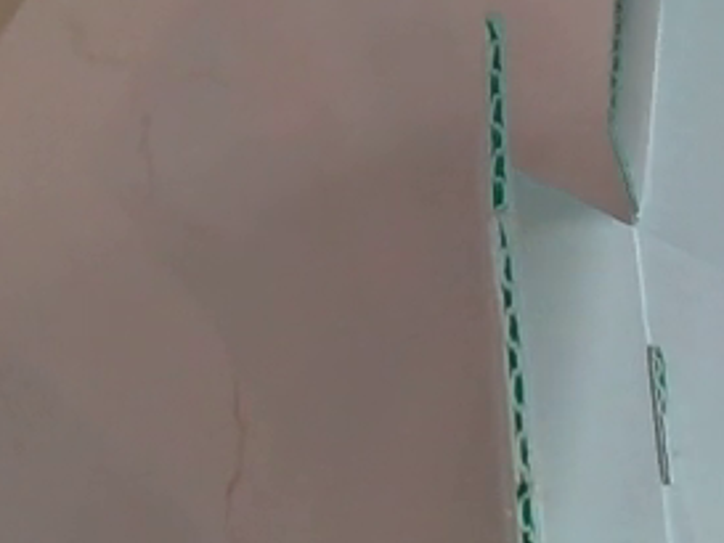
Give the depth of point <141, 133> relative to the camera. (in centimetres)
51.1 centimetres
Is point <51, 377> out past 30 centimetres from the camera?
yes
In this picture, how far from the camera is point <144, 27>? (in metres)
0.559 metres
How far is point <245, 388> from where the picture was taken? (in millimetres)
409 millimetres
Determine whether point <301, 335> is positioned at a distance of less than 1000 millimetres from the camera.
yes
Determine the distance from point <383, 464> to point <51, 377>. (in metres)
0.149 metres
